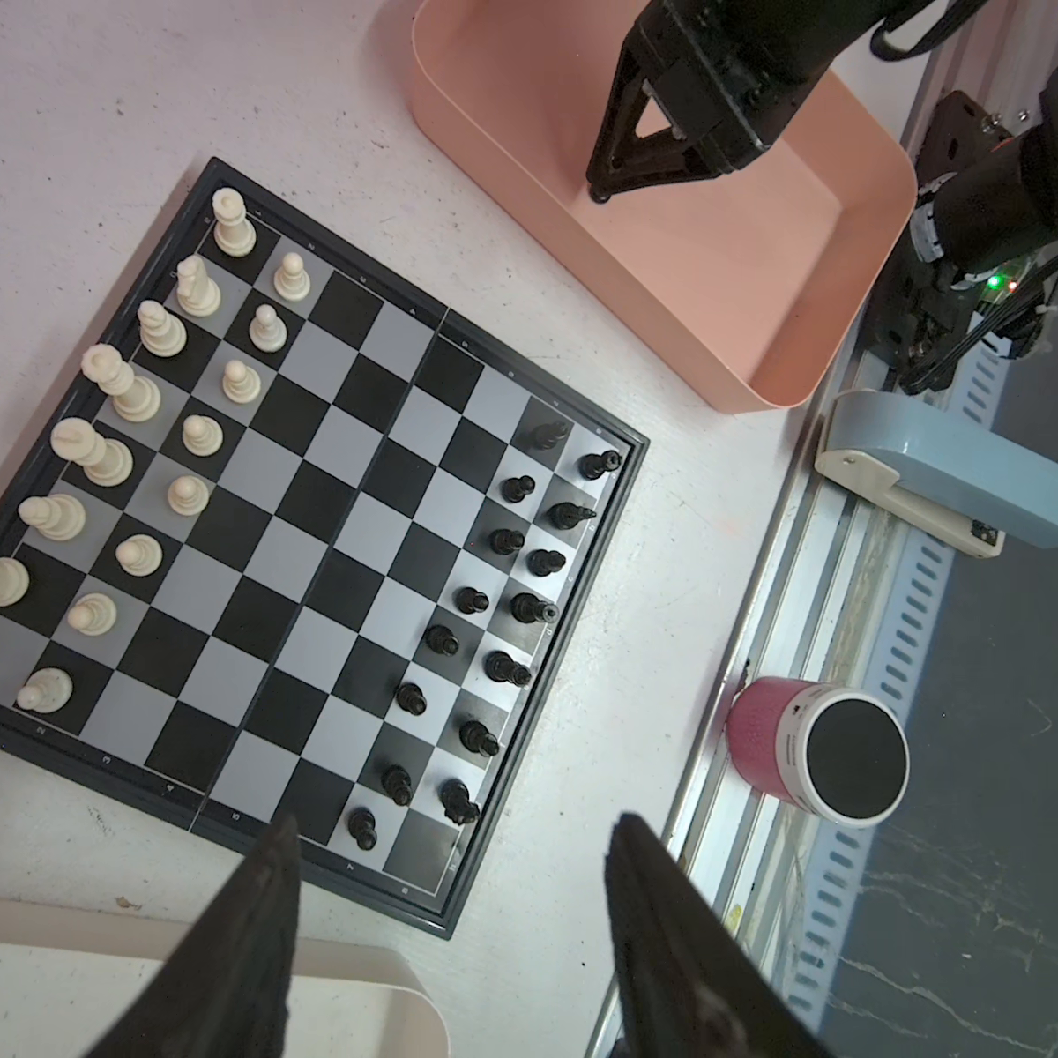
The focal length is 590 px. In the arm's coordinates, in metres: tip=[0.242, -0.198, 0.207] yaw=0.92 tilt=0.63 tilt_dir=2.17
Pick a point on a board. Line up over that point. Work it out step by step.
Board: pixel (230, 718)
Going straight down, the gripper lands at: (353, 693)
Gap right in the picture: about -0.052 m
Gap up in the picture: about -0.008 m
Picture right, in the arm's axes = (cos(yaw), sin(yaw)) = (cos(0.92), sin(0.92)) = (0.606, 0.796)
Picture up, in the arm's axes = (-sin(yaw), cos(yaw)) = (-0.796, 0.606)
Move = gap right * picture right + gap up * picture up = -0.052 * (0.606, 0.796) + (-0.008) * (-0.796, 0.606) = (-0.025, -0.046) m
Target = tip + move = (0.242, -0.198) + (-0.025, -0.046) = (0.217, -0.244) m
Distance to move = sqrt((-0.025)^2 + (-0.046)^2) = 0.052 m
Lined up already (within 0.02 m)? 0.052 >= 0.02, so no
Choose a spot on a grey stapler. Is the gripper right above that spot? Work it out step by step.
Grey stapler: pixel (912, 457)
Going straight down, the gripper lands at: (353, 693)
Gap right in the picture: about 0.292 m
Gap up in the picture: about 0.108 m
Picture right, in the arm's axes = (cos(yaw), sin(yaw)) = (cos(0.92), sin(0.92)) = (0.606, 0.796)
Picture up, in the arm's axes = (-sin(yaw), cos(yaw)) = (-0.796, 0.606)
Move = gap right * picture right + gap up * picture up = 0.292 * (0.606, 0.796) + 0.108 * (-0.796, 0.606) = (0.091, 0.298) m
Target = tip + move = (0.242, -0.198) + (0.091, 0.298) = (0.333, 0.100) m
Distance to move = sqrt(0.091^2 + 0.298^2) = 0.312 m
Lined up (within 0.02 m)? 0.312 >= 0.02, so no
